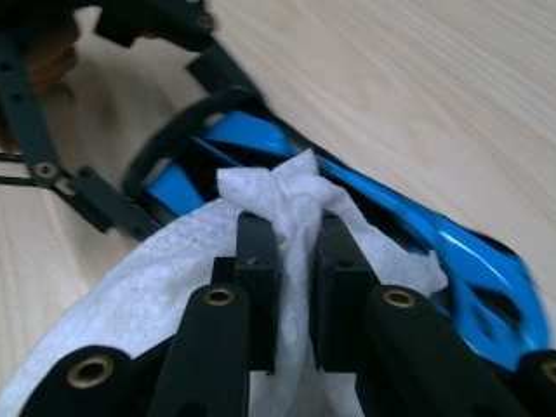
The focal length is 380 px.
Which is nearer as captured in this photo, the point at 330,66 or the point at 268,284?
the point at 268,284

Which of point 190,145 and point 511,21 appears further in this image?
point 511,21

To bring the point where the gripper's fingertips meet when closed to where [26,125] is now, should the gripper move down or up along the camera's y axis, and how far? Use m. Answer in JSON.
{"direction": "up", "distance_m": 0.032}

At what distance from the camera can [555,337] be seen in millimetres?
134

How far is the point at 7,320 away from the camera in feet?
0.451

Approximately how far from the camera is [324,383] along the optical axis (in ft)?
0.273

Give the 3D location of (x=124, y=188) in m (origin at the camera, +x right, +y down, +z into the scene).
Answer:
(-0.056, -0.007, 0.132)

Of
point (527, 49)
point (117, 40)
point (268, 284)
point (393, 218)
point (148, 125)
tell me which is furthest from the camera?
point (527, 49)

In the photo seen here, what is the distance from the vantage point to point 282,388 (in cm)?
7.8

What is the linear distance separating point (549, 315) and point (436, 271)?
0.206 feet

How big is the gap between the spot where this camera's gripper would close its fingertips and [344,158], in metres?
0.076

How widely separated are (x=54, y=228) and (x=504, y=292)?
0.171 metres

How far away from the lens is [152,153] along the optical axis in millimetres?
138

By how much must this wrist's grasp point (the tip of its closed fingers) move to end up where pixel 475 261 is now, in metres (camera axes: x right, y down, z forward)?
(0.060, 0.010, 0.006)

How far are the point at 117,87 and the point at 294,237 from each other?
167 millimetres

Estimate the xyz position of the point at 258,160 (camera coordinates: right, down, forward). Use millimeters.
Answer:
(-8, -18, 144)

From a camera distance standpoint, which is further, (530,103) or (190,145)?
(530,103)

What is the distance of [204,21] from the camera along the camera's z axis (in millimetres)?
151

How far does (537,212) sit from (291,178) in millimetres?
118

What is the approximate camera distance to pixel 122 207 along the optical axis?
0.127 m

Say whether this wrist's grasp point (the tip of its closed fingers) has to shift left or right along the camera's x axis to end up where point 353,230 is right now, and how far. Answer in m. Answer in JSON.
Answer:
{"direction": "right", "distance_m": 0.020}

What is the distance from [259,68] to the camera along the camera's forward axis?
210 mm

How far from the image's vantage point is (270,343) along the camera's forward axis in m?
0.073

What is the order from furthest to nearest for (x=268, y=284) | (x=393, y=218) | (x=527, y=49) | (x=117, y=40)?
1. (x=527, y=49)
2. (x=117, y=40)
3. (x=393, y=218)
4. (x=268, y=284)

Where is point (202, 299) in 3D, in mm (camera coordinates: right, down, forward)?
(-13, 16, 65)

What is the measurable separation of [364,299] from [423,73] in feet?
0.560

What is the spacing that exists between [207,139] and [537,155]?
144 mm
